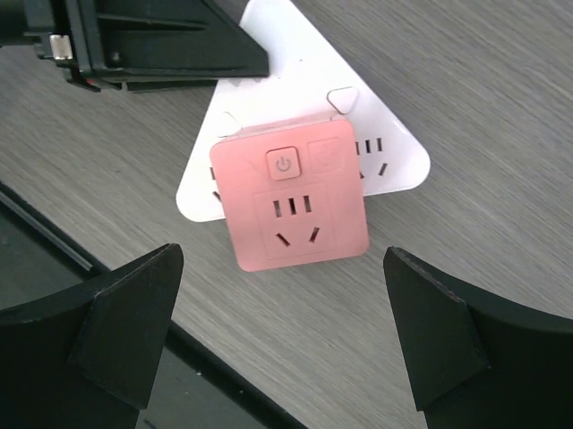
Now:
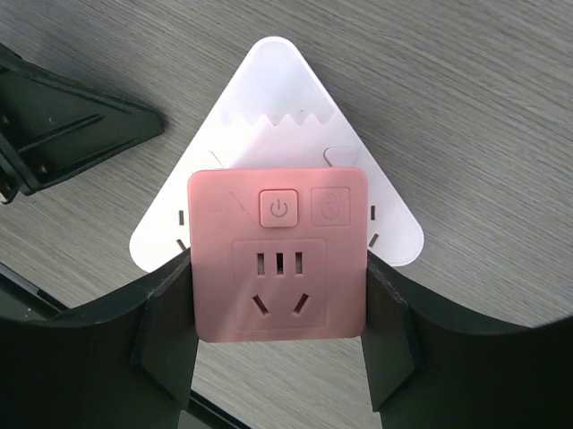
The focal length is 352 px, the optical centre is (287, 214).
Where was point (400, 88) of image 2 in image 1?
[530, 117]
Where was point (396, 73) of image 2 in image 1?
[529, 103]
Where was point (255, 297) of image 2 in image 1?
moved
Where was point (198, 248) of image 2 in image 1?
moved
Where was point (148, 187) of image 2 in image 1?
hidden
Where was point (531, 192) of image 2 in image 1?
out of view
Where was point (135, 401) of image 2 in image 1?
on the gripper
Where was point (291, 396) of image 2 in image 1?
[365, 404]
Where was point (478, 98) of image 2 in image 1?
out of view
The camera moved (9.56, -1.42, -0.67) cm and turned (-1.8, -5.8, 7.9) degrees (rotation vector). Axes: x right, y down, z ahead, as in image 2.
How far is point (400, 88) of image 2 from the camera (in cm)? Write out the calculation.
Same point in image 1: (530, 117)
Lens distortion: small
Without the rotation = (530, 117) rotated by (1.8, 5.8, -7.9) degrees = (571, 59)
Disparity in x = 571 − 400 = 171 px
Pixels from centre = 571 − 287 = 284 px
Depth = (focal length × move right − pixels from centre × move ahead) ÷ disparity = (352 × 9.56 − 284 × (-0.67)) ÷ 171 = (3365.12 − (-190.28)) ÷ 171 = 3555.4 ÷ 171 = 20.8 cm
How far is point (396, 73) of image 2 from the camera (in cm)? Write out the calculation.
Same point in image 1: (529, 103)
Lens distortion: small
Without the rotation = (529, 103) rotated by (1.8, 5.8, -7.9) degrees = (568, 44)
Disparity in x = 568 − 396 = 172 px
Pixels from centre = 568 − 287 = 281 px
Depth = (focal length × move right − pixels from centre × move ahead) ÷ disparity = (352 × 9.56 − 281 × (-0.67)) ÷ 172 = (3365.12 − (-188.27)) ÷ 172 = 3553.39 ÷ 172 = 20.7 cm
